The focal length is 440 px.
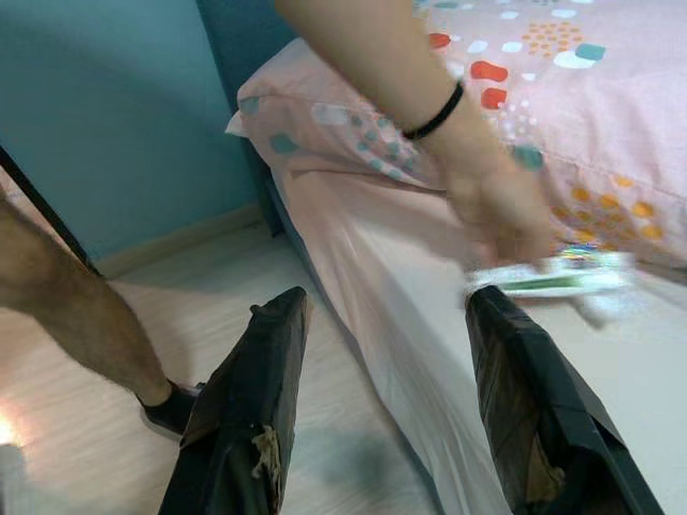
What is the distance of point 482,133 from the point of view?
1.032ft

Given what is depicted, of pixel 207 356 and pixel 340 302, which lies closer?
pixel 340 302

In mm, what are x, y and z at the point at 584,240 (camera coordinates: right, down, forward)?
(235, -10, 420)

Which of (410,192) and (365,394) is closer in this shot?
(410,192)

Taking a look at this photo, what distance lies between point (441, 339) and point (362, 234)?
15.7 centimetres

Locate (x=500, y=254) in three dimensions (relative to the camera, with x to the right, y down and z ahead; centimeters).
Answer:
(14.2, 0.3, 39.2)

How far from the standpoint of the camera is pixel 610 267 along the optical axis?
402 millimetres

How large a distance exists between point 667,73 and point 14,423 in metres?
1.14

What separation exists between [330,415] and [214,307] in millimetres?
358

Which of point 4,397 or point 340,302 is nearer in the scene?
point 340,302

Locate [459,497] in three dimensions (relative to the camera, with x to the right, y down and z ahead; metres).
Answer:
(0.116, 0.247, 0.431)

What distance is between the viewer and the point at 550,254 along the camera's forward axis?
382 mm

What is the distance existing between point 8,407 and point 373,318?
2.698 ft

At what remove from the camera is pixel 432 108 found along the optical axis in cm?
29.9

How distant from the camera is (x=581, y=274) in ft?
1.31

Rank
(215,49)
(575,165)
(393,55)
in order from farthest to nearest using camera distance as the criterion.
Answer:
(215,49) > (575,165) > (393,55)

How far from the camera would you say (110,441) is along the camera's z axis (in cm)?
79.4

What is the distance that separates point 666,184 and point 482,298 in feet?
1.12

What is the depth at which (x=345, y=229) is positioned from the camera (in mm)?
517

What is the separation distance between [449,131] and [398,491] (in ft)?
1.94

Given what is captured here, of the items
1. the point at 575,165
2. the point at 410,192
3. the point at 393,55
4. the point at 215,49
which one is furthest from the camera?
the point at 215,49

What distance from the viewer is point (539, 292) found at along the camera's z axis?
0.40 meters

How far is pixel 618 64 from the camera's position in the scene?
38.5cm
